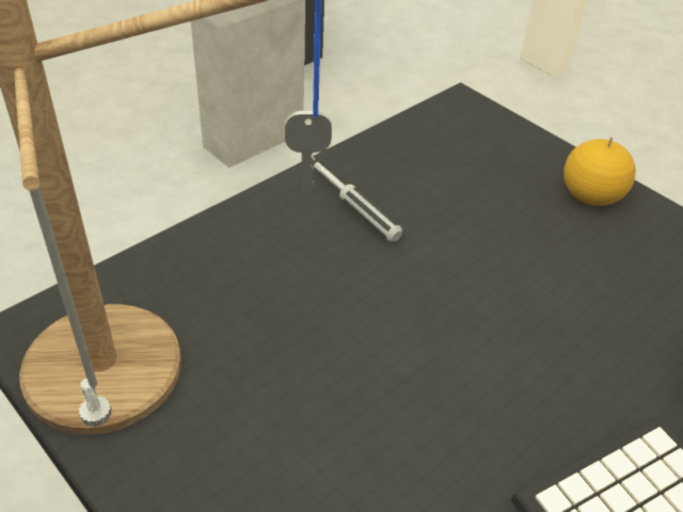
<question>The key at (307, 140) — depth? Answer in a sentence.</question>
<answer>Measured from the camera, the key at (307, 140) is 17.0 inches away.</answer>
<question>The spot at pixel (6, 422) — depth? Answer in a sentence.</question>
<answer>Measured from the camera, the spot at pixel (6, 422) is 56.5 inches away.</answer>
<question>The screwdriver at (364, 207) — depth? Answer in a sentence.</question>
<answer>Measured from the camera, the screwdriver at (364, 207) is 27.0 inches away.</answer>
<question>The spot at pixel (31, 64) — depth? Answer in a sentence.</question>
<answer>Measured from the camera, the spot at pixel (31, 64) is 14.9 inches away.</answer>
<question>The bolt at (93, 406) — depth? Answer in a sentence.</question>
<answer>Measured from the camera, the bolt at (93, 406) is 13.9 inches away.</answer>
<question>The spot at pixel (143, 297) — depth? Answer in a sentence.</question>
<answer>Measured from the camera, the spot at pixel (143, 297) is 24.3 inches away.</answer>
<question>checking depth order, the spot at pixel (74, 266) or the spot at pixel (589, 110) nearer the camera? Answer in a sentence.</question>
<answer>Comparing how far the spot at pixel (74, 266) and the spot at pixel (589, 110) are from the camera, the nearer is the spot at pixel (74, 266).</answer>
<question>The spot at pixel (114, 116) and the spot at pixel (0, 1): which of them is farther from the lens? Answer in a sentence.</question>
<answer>When the spot at pixel (114, 116) and the spot at pixel (0, 1) are compared by camera distance, the farther is the spot at pixel (114, 116).</answer>
